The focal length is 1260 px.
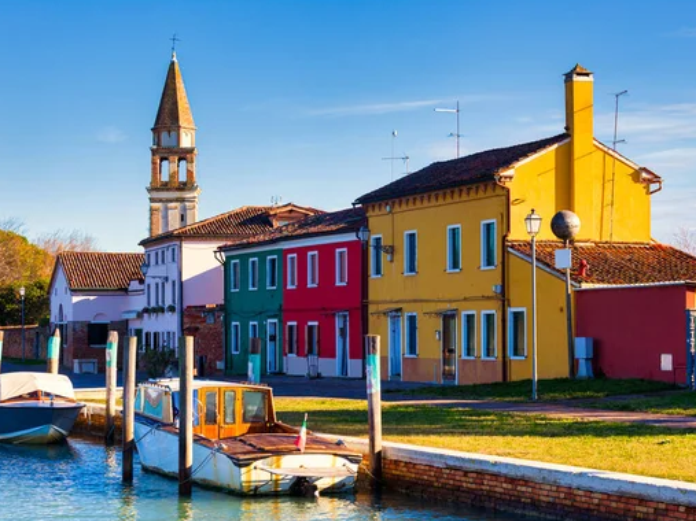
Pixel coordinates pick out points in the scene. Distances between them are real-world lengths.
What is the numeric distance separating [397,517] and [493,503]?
5.19 feet

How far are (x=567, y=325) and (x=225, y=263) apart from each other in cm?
2467

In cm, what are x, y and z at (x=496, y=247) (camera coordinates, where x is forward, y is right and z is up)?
(3605, 425, 37)

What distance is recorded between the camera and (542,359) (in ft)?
112

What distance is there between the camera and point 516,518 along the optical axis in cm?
1670

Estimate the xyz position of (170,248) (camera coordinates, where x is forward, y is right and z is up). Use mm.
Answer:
(59656, -8410, 554)

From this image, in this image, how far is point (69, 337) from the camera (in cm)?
6776

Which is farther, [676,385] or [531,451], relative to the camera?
[676,385]

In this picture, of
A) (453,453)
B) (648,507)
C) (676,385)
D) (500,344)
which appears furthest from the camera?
(500,344)

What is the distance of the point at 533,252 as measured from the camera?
30627 mm

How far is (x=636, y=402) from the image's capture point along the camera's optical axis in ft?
86.0

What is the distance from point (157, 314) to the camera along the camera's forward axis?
61.8 m

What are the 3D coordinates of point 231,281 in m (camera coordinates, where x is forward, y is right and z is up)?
(53.92, -5.01, -0.91)

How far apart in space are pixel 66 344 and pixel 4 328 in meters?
9.07

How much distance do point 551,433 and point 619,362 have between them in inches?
434

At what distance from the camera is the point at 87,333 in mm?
67697

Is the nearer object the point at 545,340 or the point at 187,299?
the point at 545,340

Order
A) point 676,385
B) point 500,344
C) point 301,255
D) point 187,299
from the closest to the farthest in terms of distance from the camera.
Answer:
point 676,385, point 500,344, point 301,255, point 187,299

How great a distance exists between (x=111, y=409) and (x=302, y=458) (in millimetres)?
10474

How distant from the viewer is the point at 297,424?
24793 millimetres

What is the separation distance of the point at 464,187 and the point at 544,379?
6.85 metres

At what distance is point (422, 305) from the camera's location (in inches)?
1569

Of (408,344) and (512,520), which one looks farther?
(408,344)
